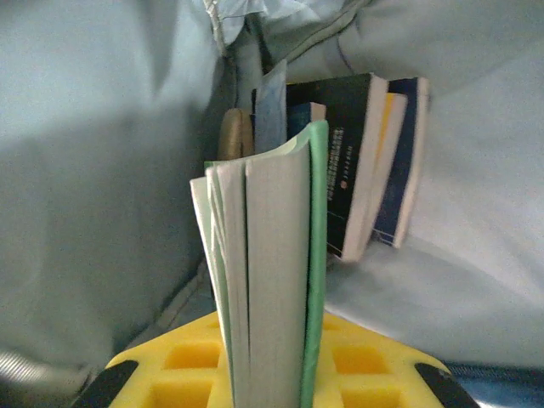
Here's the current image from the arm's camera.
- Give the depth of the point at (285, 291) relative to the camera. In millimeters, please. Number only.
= 58
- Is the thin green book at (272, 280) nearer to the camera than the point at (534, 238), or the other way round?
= thin green book at (272, 280)
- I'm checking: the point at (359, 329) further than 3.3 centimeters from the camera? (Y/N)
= Y
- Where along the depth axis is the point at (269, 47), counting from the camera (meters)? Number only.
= 0.386
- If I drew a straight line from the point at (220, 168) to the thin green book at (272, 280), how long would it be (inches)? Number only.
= 0.8
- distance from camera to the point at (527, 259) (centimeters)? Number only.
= 23.2
